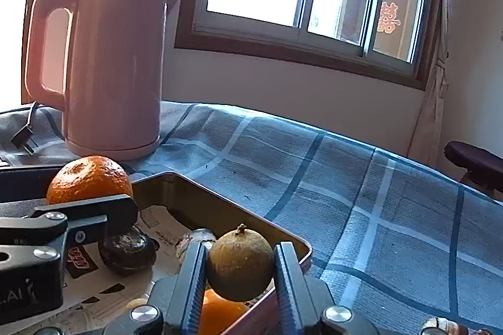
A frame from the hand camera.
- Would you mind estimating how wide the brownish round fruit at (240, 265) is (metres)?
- 0.026 meters.
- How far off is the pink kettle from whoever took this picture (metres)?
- 0.374 meters.
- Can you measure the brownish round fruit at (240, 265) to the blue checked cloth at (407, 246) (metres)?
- 0.270 meters.
